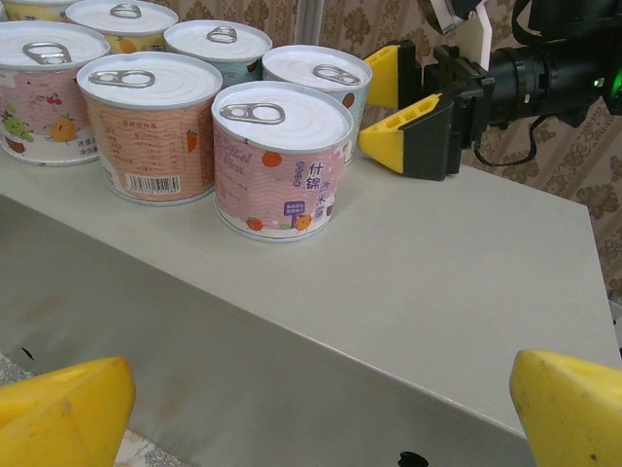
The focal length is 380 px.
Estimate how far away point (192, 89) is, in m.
0.207
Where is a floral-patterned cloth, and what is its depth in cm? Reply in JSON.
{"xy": [137, 452], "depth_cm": 43.0}
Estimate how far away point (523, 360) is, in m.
0.088
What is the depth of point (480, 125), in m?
0.271
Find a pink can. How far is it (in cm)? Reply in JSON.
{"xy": [46, 130], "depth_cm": 22.1}
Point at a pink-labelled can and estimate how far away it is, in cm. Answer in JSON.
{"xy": [282, 133], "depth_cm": 18.9}
